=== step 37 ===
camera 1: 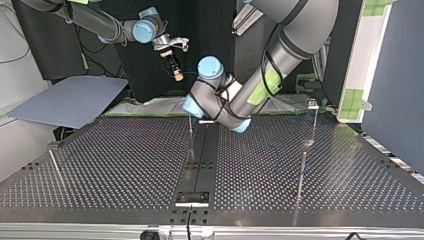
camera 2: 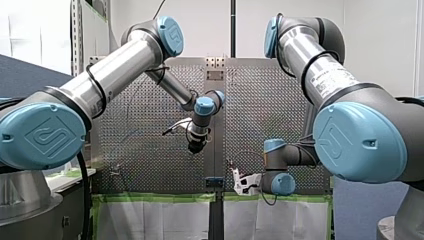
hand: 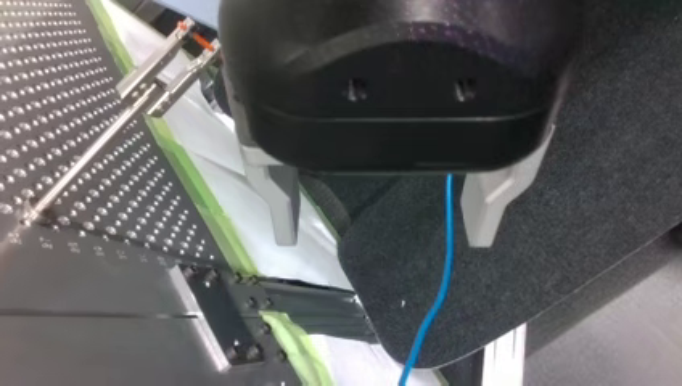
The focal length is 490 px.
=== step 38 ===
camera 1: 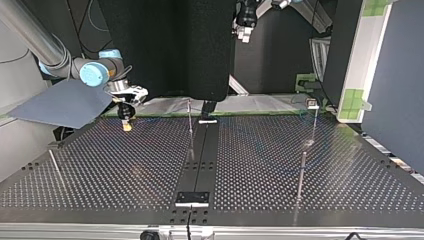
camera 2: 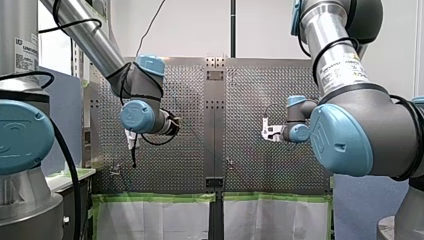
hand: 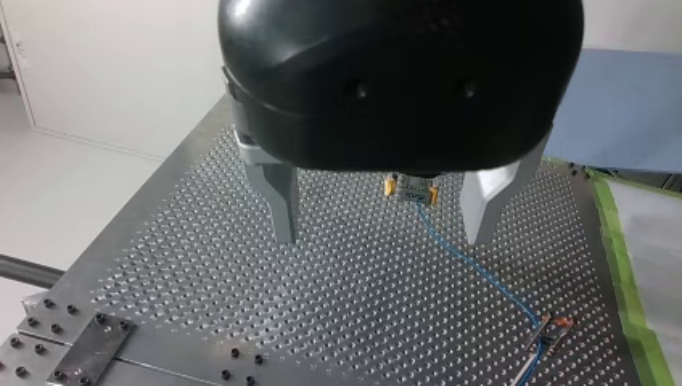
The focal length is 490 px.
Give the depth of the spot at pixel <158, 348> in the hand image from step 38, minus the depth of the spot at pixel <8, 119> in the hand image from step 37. 21.8 cm.
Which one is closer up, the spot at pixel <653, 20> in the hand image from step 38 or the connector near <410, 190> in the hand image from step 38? The connector near <410, 190> in the hand image from step 38.
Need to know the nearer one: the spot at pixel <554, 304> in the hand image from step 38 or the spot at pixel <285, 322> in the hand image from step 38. The spot at pixel <285, 322> in the hand image from step 38.
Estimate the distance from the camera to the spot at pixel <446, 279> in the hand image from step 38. 75.7 cm.
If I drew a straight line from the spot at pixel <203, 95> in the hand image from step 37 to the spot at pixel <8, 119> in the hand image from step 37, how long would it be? 65.4 cm.
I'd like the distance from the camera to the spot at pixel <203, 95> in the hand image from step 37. 100.4 cm.
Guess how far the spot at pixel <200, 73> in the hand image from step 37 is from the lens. 30.5 cm.
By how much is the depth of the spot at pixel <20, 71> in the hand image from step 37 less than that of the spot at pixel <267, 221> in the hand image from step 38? 35.6 cm.
